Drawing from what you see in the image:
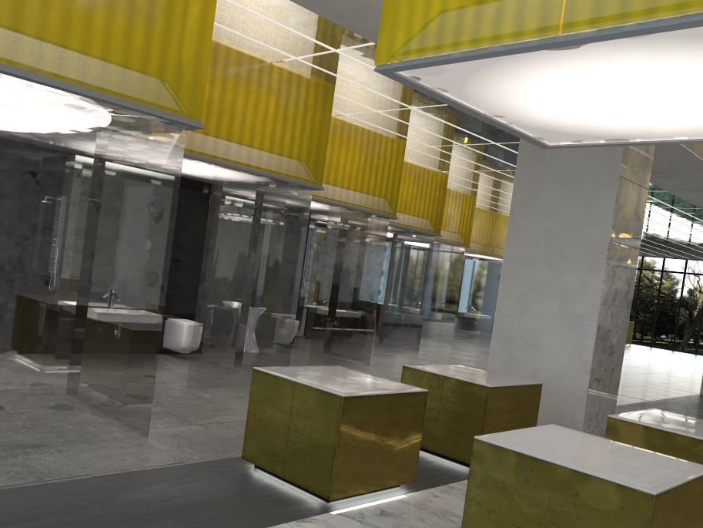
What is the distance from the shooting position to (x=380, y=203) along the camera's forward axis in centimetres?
1728

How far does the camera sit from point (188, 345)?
13644 mm

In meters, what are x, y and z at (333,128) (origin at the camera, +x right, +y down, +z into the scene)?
(-0.45, -3.13, 15.55)

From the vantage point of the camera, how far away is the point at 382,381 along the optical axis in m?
7.89

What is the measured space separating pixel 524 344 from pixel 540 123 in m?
5.38

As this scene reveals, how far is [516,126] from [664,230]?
90.4 ft

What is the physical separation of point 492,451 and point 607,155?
725 centimetres

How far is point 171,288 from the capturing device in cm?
1405

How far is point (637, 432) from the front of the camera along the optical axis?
7983 mm

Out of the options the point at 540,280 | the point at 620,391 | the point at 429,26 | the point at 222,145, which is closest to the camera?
the point at 429,26

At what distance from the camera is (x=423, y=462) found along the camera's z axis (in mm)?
9098

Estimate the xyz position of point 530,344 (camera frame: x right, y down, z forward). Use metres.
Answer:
(2.87, 1.34, 11.97)

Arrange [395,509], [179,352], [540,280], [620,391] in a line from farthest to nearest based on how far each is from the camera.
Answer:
[620,391] → [179,352] → [540,280] → [395,509]

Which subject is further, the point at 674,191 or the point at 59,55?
the point at 674,191

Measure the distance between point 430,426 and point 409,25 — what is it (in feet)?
18.3

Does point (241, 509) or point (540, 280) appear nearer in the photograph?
point (241, 509)

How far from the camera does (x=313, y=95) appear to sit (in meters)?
12.6

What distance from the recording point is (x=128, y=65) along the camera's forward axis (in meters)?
6.95

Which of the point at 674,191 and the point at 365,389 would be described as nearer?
the point at 365,389

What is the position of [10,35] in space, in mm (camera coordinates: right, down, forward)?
(-3252, -2239, 5851)

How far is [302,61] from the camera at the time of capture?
38.5 ft

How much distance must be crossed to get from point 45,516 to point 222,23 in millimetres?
7682

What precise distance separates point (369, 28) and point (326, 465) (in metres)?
5.25
